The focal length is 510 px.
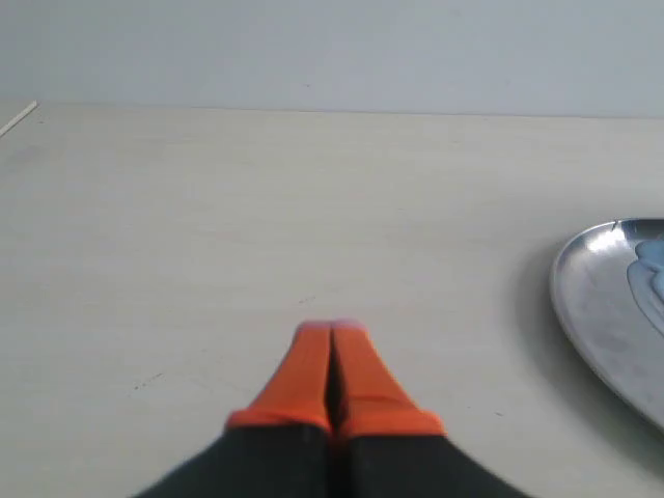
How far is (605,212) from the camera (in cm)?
48.6

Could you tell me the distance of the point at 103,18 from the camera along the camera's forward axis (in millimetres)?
602

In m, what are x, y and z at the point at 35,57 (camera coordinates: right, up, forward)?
(-0.359, 0.205, 0.631)

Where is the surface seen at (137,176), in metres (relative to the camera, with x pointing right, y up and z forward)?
(-0.195, 0.050, 0.522)

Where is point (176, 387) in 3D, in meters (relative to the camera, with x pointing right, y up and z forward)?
(-0.094, -0.100, 0.318)

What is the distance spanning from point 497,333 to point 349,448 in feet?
0.988

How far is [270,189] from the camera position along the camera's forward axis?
0.507m

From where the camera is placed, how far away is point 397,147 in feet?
1.932

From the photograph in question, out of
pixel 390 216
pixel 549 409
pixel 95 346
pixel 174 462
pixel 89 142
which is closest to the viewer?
pixel 174 462

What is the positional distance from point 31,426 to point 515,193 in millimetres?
441

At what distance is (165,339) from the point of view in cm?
34.8

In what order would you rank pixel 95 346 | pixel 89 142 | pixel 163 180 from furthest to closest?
1. pixel 89 142
2. pixel 163 180
3. pixel 95 346

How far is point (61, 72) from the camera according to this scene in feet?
2.107

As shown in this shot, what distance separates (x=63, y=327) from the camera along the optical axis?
356mm

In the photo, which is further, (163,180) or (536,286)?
(163,180)

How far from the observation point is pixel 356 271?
40.9cm

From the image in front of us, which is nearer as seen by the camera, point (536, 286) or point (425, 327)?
point (425, 327)

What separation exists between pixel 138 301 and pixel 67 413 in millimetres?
94

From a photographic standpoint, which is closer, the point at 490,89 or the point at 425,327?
the point at 425,327

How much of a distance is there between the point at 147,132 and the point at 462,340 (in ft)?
1.438

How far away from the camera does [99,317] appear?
363 mm

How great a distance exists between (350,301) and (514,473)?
0.153 m

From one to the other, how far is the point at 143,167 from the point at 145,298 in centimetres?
20.4
